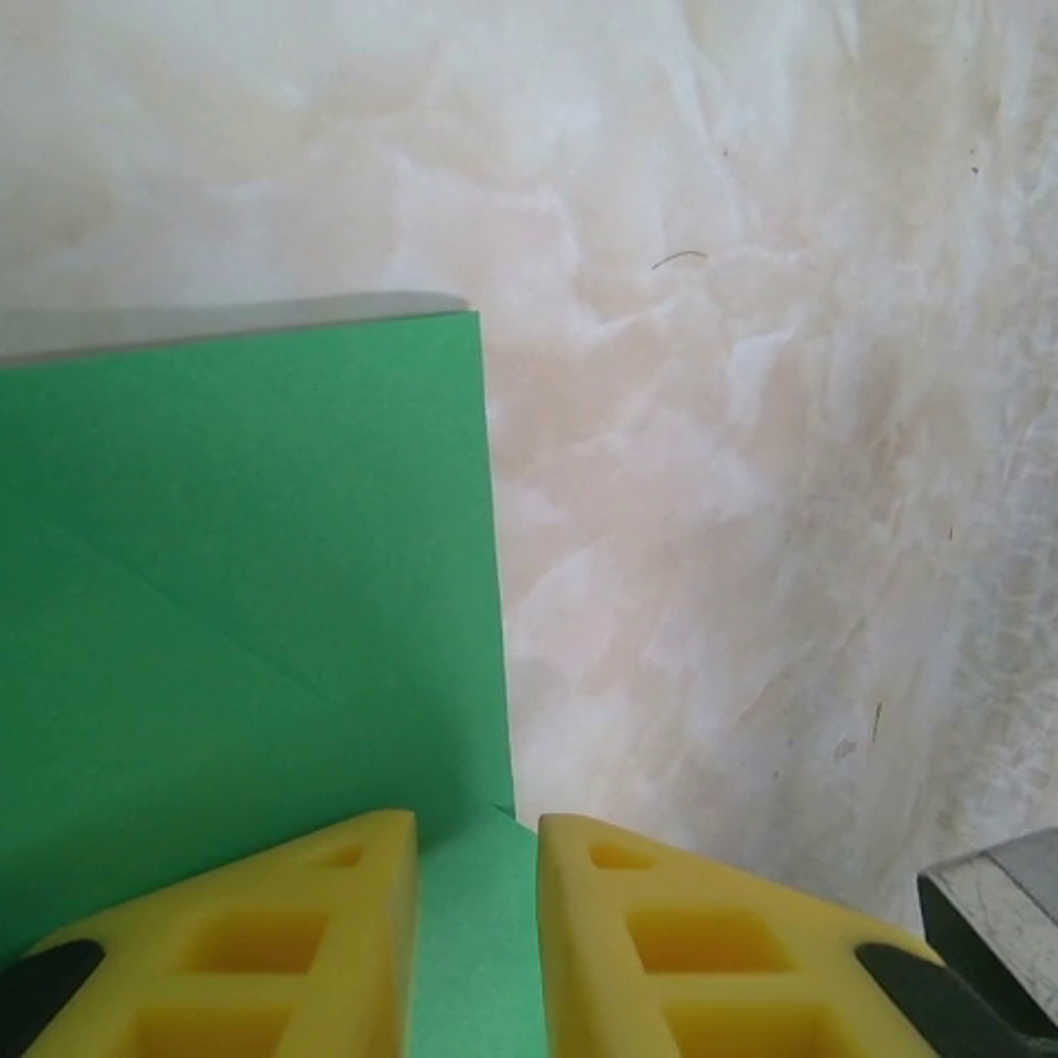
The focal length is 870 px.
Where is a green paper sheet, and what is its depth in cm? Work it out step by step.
Position in the image: (135, 618)
Opposite edges: (126, 353), (147, 888)
Size in pixels = sqrt((147 - 126)^2 + (888 - 353)^2) = 535 px
Real size ≈ 4.4 cm
Depth = focal length * real size / size in pixels = 870 * 4.4 / 535 = 7.2 cm
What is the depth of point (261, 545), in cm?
7.4
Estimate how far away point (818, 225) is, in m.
0.146
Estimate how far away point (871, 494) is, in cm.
18.4
